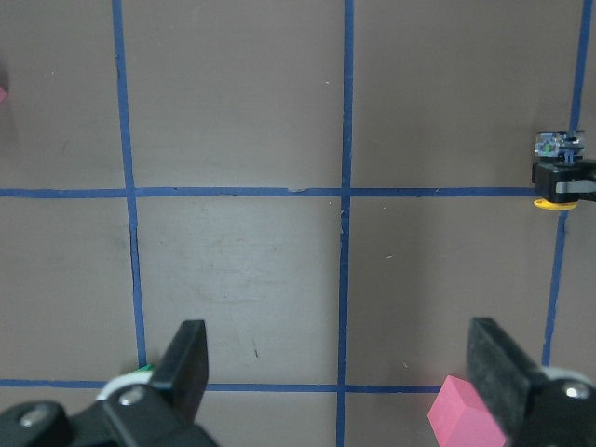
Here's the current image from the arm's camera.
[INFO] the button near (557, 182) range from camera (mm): 422
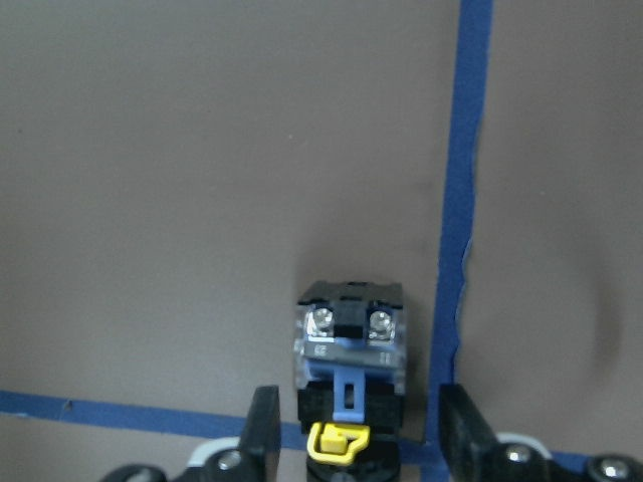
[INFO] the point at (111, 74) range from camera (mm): 163
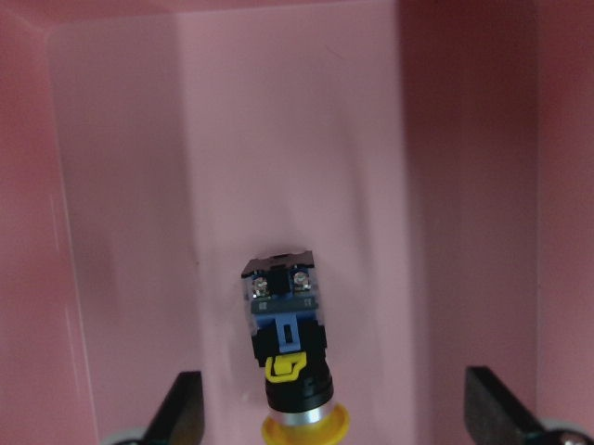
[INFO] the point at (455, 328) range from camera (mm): 202
